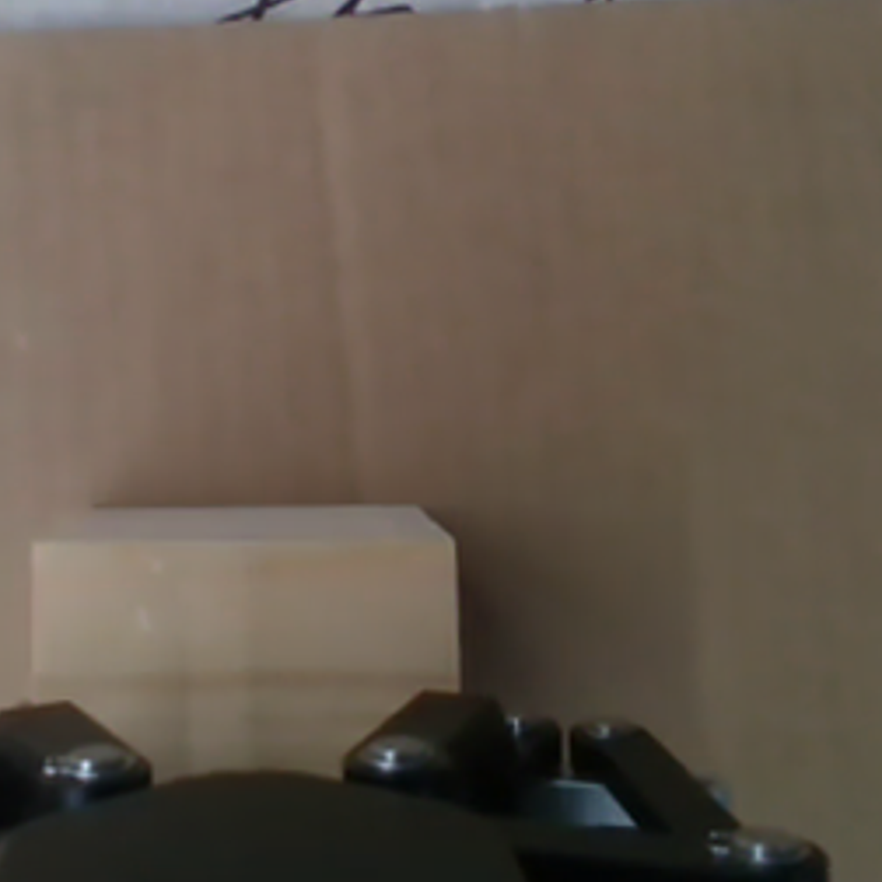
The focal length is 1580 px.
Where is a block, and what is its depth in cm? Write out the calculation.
Position in the image: (246, 628)
Opposite edges: (33, 644), (456, 644)
Apparent size = 456 - 33 = 423 px
Real size ≈ 5.1 cm
Distance = focal length × real size / apparent size = 1580 × 5.1 / 423 = 19.0 cm
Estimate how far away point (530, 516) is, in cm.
29.1
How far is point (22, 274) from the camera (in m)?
0.288
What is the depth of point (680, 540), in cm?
29.2
